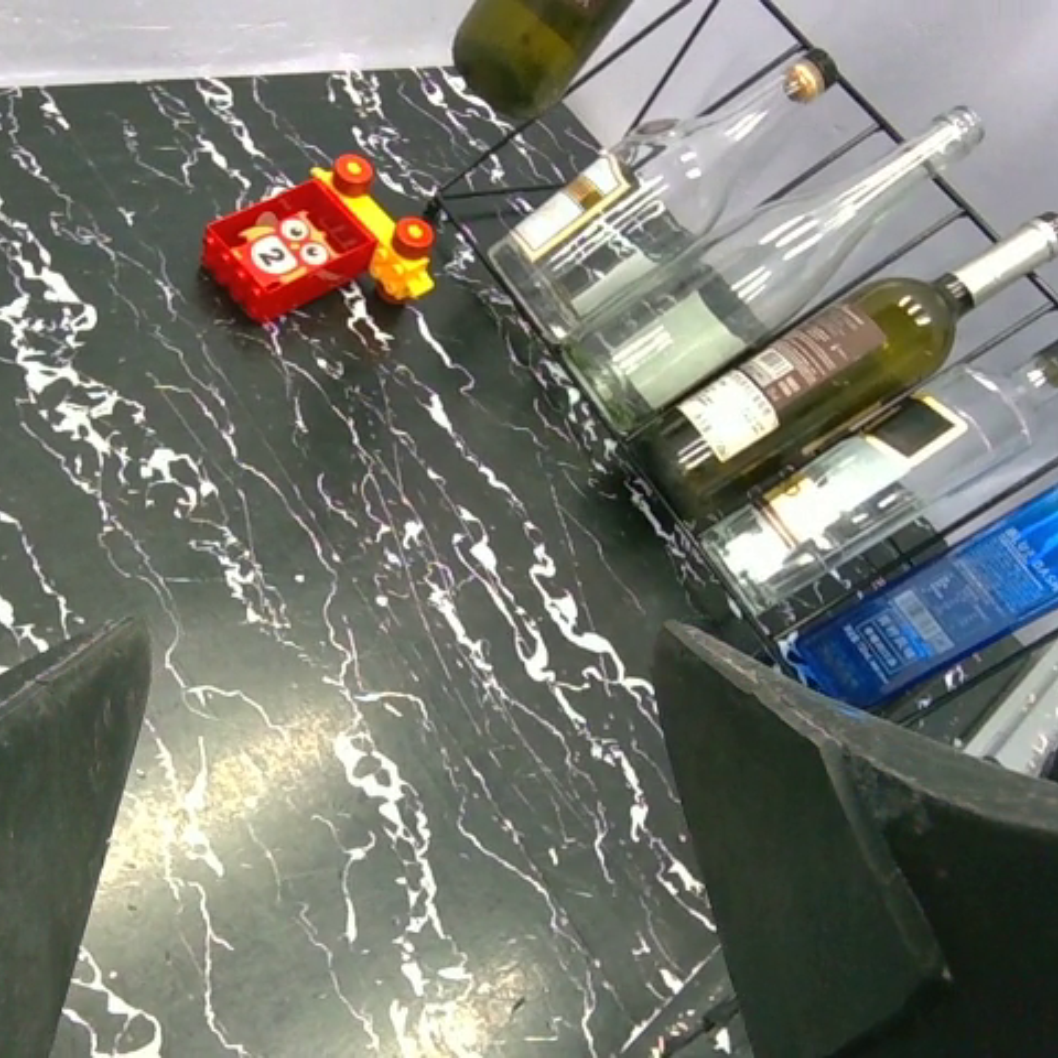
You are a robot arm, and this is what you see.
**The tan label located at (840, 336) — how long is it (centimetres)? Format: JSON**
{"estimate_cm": 7.7}

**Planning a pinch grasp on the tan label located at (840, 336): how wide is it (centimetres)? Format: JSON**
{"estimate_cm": 3.8}

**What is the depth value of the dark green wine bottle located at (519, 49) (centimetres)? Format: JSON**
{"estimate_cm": 48.2}

